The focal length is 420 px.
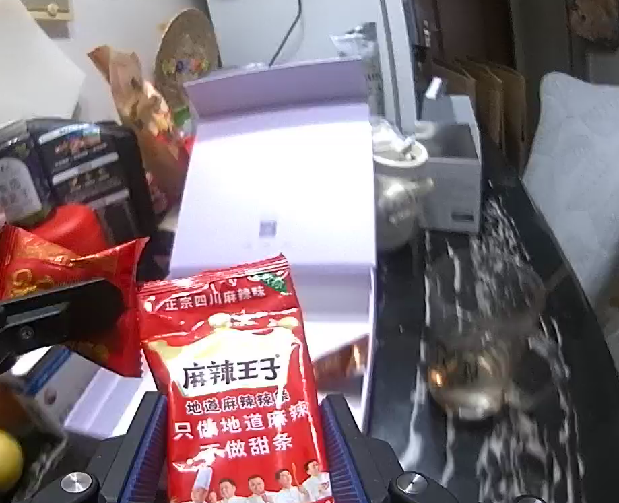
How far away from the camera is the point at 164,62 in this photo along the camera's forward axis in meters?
0.64

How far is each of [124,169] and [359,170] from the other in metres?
0.28

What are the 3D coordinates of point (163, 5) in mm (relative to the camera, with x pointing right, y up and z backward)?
(-348, 654, -895)

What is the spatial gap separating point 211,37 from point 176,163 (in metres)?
0.45

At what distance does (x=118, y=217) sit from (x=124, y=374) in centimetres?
38.8

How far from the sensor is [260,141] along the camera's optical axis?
481mm

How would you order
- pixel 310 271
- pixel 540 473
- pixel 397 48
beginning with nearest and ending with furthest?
pixel 540 473 → pixel 310 271 → pixel 397 48

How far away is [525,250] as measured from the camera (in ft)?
1.65

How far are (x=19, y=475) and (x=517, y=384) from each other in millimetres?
439

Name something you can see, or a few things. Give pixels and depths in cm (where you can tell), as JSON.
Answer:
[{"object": "black marble table", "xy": [554, 445], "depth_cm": 26.1}, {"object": "box", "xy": [287, 209], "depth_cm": 43.7}, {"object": "small brown wrapper", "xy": [340, 355], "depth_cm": 33.5}, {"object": "glass mug", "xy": [483, 372]}]

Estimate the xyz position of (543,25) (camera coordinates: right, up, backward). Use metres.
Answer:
(1.911, 1.800, -2.556)

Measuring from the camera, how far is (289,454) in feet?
0.34

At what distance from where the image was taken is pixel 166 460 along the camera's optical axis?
9.7cm

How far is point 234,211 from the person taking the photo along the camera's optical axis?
1.474ft

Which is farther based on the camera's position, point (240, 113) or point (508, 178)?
point (508, 178)

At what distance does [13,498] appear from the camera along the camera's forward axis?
24.3cm

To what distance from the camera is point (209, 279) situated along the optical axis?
0.492 ft

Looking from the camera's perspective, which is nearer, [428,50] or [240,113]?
[240,113]
